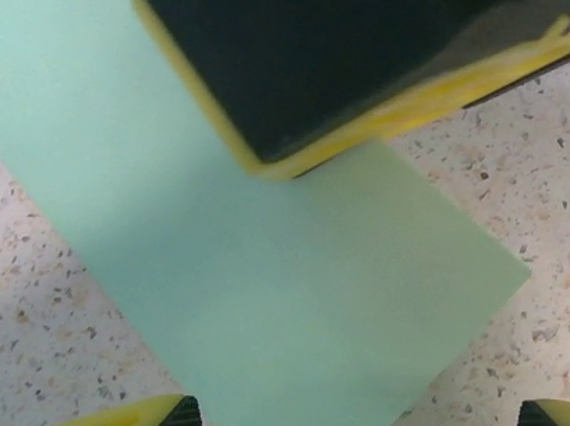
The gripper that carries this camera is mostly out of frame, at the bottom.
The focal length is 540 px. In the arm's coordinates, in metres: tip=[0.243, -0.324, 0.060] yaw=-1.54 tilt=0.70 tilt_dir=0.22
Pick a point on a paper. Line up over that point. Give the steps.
Paper: at (305, 302)
Spot straight below the gripper: (387, 398)
Error right in the picture ≈ -0.021 m
Error up in the picture ≈ 0.024 m
Picture right, in the arm's axes = (cos(yaw), sin(yaw)) = (cos(-1.54), sin(-1.54)) = (0.031, -1.000)
Picture up, in the arm's axes = (-sin(yaw), cos(yaw)) = (1.000, 0.031)
Move = error right × picture right + error up × picture up = -0.021 × (0.031, -1.000) + 0.024 × (1.000, 0.031) = (0.023, 0.022) m
New position = tip + move = (0.243, -0.324) + (0.023, 0.022) = (0.266, -0.302) m
Distance to move = √(0.023² + 0.022²) = 0.032 m
Lined up before the move (within 0.02 m)? 0.032 ≥ 0.02, so no
